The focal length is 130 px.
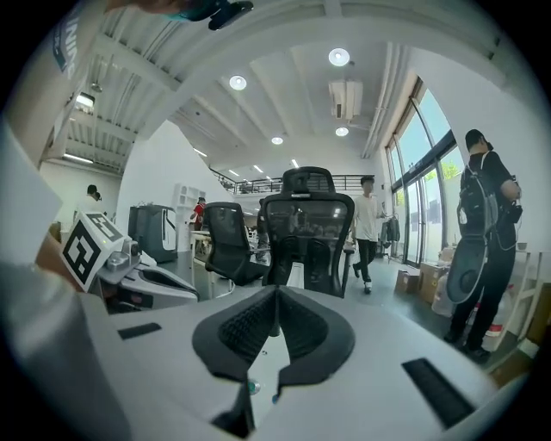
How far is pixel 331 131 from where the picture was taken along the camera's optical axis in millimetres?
4989

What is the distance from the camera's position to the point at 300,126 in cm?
530.9

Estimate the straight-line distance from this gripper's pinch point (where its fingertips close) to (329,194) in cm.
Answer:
60.3

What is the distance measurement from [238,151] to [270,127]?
7.377 feet

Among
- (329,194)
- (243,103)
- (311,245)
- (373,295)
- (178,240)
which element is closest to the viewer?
(329,194)

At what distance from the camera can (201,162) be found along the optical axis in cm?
386.1

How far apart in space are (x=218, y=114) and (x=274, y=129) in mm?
2782

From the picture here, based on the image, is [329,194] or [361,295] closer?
[329,194]

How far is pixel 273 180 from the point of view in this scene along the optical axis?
6.609 m

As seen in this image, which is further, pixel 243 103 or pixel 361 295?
pixel 243 103

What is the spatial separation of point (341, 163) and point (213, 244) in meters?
6.266

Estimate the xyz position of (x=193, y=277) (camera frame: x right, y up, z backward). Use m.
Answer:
(-1.029, -0.679, -1.340)

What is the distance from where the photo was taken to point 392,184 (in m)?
3.774

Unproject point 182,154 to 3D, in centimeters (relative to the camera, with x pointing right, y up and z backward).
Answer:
(-287.9, 200.2, -312.0)

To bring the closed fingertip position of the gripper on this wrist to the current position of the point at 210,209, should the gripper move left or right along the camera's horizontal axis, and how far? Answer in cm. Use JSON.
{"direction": "left", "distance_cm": 54.6}

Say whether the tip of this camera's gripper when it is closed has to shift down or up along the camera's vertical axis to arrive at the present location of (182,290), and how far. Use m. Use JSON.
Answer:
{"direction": "down", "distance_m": 0.041}

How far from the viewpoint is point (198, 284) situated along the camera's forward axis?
4.880ft

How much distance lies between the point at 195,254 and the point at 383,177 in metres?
6.001

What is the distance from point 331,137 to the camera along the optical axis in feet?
17.521

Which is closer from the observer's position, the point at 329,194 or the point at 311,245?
the point at 329,194

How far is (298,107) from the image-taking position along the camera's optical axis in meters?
4.310

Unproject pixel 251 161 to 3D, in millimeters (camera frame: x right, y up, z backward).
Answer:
(-1445, 3258, -6624)

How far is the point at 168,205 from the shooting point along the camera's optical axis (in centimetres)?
290.9

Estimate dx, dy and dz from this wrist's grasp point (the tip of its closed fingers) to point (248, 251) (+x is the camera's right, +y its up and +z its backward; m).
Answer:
(-0.212, -0.168, -0.815)

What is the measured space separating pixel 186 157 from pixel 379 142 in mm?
6867

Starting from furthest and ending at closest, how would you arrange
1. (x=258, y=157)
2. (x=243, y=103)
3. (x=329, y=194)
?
(x=258, y=157)
(x=243, y=103)
(x=329, y=194)

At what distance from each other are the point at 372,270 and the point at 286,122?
6577 millimetres
